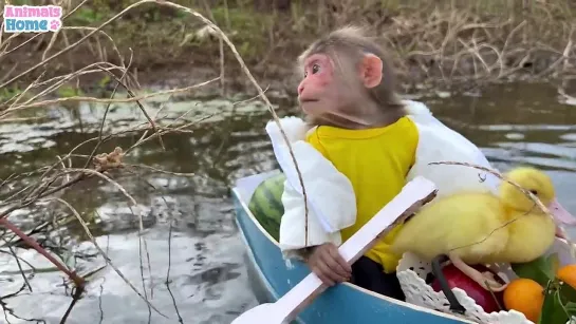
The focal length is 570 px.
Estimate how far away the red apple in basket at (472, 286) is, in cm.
49.2
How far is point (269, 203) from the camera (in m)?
0.695
